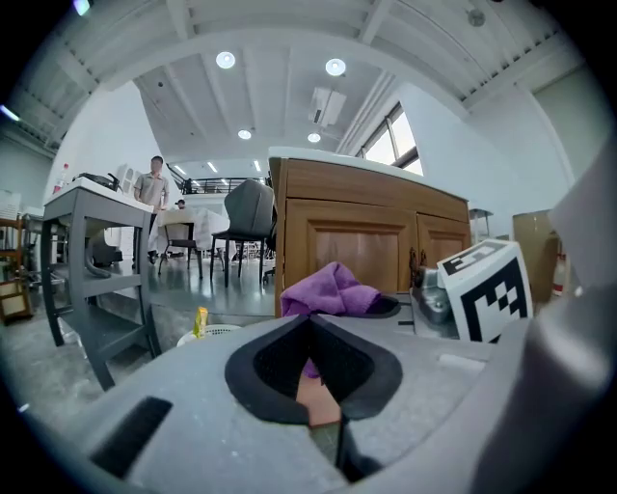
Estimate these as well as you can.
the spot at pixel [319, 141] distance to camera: 5.37 m
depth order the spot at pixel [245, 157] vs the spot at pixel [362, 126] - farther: The spot at pixel [245, 157]
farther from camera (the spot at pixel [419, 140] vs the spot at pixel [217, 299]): The spot at pixel [419, 140]
